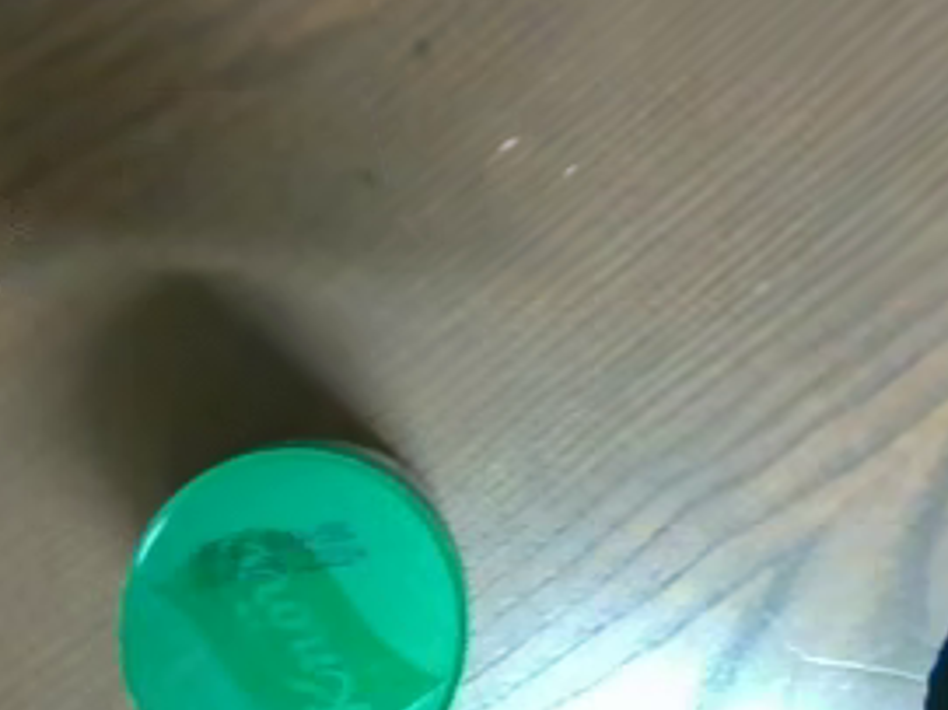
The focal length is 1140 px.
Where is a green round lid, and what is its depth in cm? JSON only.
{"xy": [295, 575], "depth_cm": 20.9}
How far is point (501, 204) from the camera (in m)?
0.304
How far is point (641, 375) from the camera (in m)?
0.297
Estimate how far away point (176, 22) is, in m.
0.312
